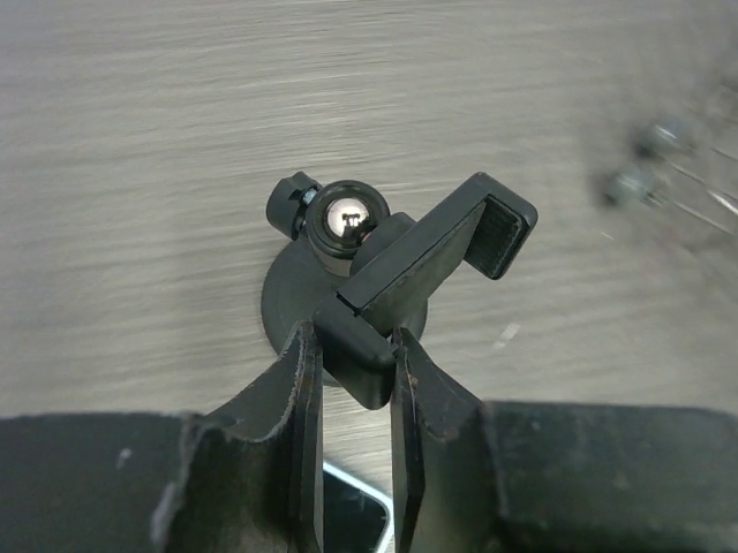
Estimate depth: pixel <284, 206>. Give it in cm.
15.0
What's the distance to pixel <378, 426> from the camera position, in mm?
300
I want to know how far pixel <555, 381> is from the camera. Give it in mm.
316
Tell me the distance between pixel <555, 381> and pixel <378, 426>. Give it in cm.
12.8
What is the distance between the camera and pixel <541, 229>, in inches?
13.3
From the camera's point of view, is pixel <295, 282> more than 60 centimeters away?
Nope.
